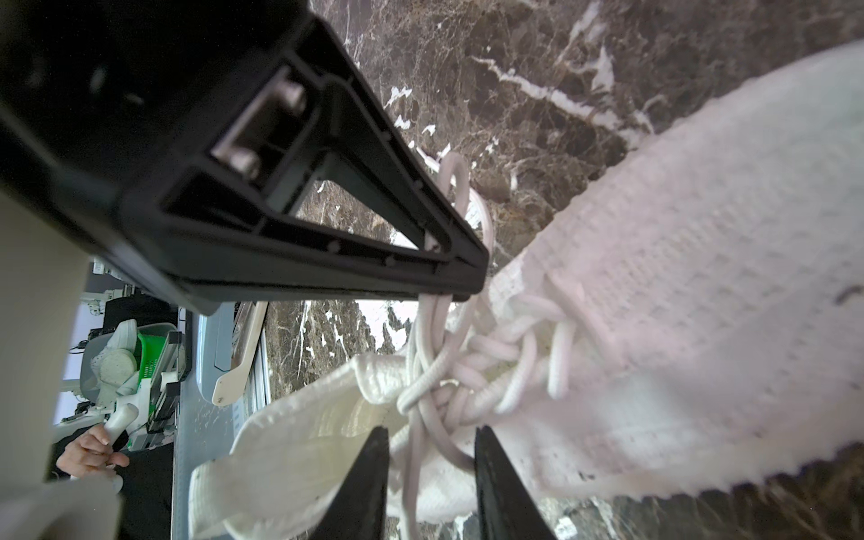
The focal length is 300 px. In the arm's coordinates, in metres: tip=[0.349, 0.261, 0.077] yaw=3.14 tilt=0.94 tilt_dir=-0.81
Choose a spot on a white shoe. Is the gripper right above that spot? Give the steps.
White shoe: at (688, 377)
Spot straight below the gripper: (434, 442)
Error right in the picture ≈ 0.063 m
Error up in the picture ≈ 0.021 m
Picture right, in the arm's axes = (cos(yaw), sin(yaw)) = (cos(3.14), sin(3.14)) = (-1.000, 0.002)
Picture up, in the arm's axes = (-sin(yaw), cos(yaw)) = (-0.002, -1.000)
Move = error right × picture right + error up × picture up = 0.063 × (-1.000, 0.002) + 0.021 × (-0.002, -1.000) = (-0.063, -0.021) m
Target = tip + move = (0.349, 0.261) + (-0.063, -0.021) = (0.286, 0.240) m
Distance to move = √((-0.063)² + (-0.021)²) = 0.066 m
Lined up (within 0.02 m)? 0.066 ≥ 0.02, so no
